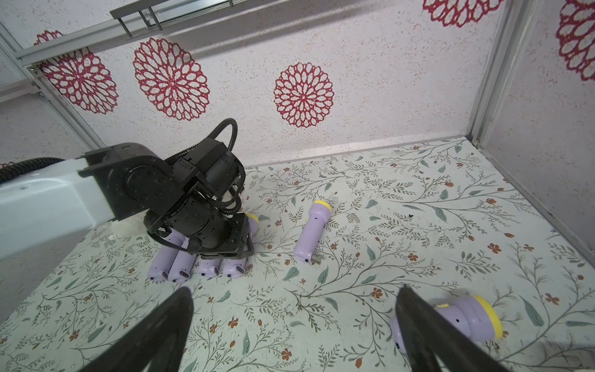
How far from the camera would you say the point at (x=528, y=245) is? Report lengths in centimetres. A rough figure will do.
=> From the viewpoint of this photo, the point at (x=528, y=245) is 34 centimeters away.
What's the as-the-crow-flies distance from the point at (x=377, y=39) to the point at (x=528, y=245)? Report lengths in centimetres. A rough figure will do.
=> The actual distance between the point at (x=377, y=39) and the point at (x=528, y=245) is close to 48 centimeters.
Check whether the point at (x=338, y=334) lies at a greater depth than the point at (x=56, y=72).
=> No.
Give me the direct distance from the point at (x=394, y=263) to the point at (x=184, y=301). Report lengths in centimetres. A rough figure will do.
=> The vector from the point at (x=394, y=263) to the point at (x=184, y=301) has a length of 36 centimeters.
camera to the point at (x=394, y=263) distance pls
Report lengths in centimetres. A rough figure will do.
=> Relative to the camera, the point at (x=394, y=263) sits at a depth of 37 centimeters.
